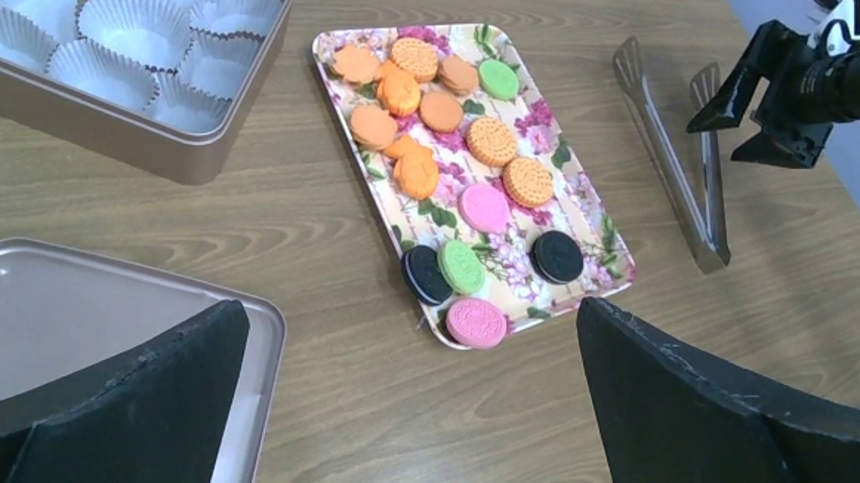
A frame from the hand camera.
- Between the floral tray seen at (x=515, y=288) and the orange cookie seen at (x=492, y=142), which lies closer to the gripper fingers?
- Looks like the floral tray.
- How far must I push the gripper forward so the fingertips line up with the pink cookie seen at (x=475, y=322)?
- About 145 mm.
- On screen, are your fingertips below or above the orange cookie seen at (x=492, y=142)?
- In the photo, the fingertips are below the orange cookie seen at (x=492, y=142).
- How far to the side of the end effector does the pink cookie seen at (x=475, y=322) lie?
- Estimate: 46 mm right.
